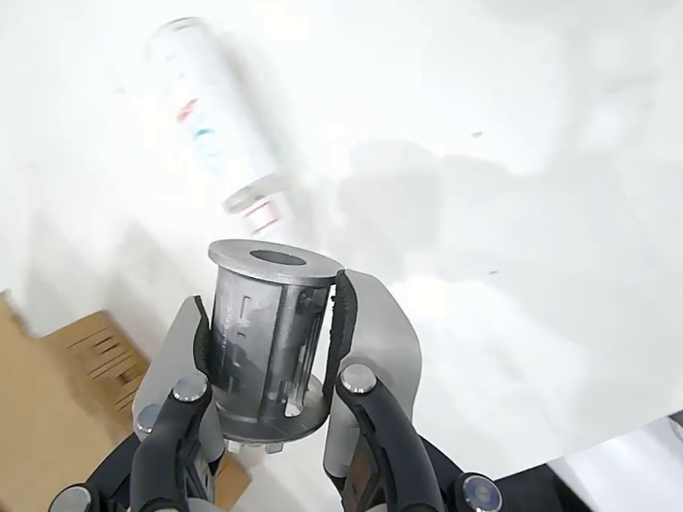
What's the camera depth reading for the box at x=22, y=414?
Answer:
22.8 centimeters
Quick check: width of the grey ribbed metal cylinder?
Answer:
3.3 centimeters
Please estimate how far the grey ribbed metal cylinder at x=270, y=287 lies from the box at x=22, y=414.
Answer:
22.7 centimeters
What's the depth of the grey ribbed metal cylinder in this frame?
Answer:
10.4 centimeters
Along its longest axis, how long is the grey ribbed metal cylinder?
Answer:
6.5 centimeters
